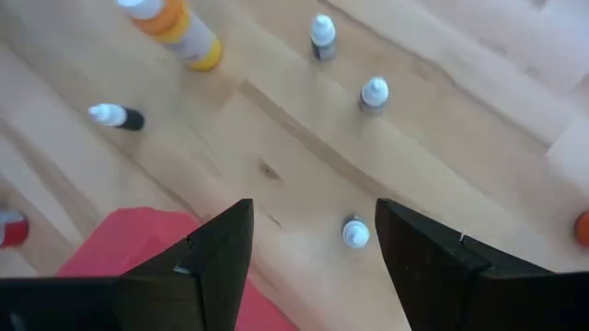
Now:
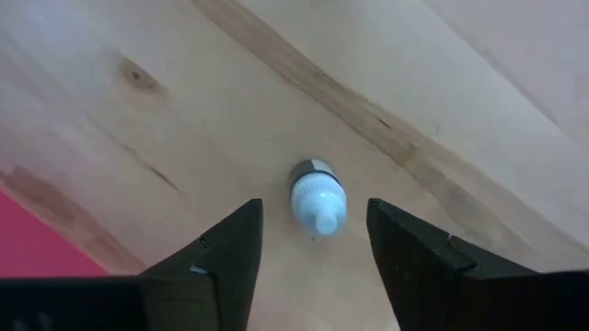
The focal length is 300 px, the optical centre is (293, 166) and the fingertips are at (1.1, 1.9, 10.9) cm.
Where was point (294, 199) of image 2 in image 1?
[345, 229]
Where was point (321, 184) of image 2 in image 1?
[356, 223]
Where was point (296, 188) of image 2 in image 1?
[346, 225]
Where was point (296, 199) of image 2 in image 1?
[346, 229]
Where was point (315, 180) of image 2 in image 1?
[353, 222]
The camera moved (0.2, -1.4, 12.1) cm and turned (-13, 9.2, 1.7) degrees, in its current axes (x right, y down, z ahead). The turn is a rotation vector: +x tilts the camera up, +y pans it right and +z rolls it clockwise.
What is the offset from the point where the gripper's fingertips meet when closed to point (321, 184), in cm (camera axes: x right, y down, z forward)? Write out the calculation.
In image 1: (356, 223)
Lens distortion: small
With the camera's turn undone = (356, 223) rotated by (13, -9.2, -1.7) degrees = (307, 153)
Disparity in y = 153 - 184 = -31 px
Pixels from centre = 153 - 166 = -13 px
Depth = (focal length * move down - pixels from centre * move ahead) / disparity = (300 * (-1.4) - (-13) * 12.1) / (-31) = (-420 - (-157.3)) / (-31) = -262.7 / (-31) = 8.5 cm
Right of the camera = (x - centre x) * depth / focal length = (321 - 293) * 8.5 / 300 = 0.8 cm
Down from the camera = (y - centre y) * depth / focal length = (184 - 166) * 8.5 / 300 = 0.5 cm
Offset = (right, down, depth) - fingertips = (0.8, 0.5, 8.5) - (1.1, 1.9, 10.9) = (-0.3, -1.4, -2.4) cm
Would closing now pinch that exact spot? no
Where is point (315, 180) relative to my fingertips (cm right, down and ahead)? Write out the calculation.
In image 1: (353, 222)
Lens distortion: small
With the camera's turn undone = (353, 222) rotated by (13, -9.2, -1.7) degrees = (304, 152)
Disparity in y = 152 - 180 = -28 px
Pixels from centre = 152 - 166 = -14 px
Depth = (focal length * move down - pixels from centre * move ahead) / disparity = (300 * (-1.4) - (-14) * 12.1) / (-28) = (-420 - (-169.4)) / (-28) = -250.6 / (-28) = 8.9 cm
Right of the camera = (x - centre x) * depth / focal length = (315 - 293) * 8.9 / 300 = 0.7 cm
Down from the camera = (y - centre y) * depth / focal length = (180 - 166) * 8.9 / 300 = 0.4 cm
Offset = (right, down, depth) - fingertips = (0.7, 0.4, 8.9) - (1.1, 1.9, 10.9) = (-0.4, -1.5, -2.0) cm
Would closing now pinch that exact spot? no
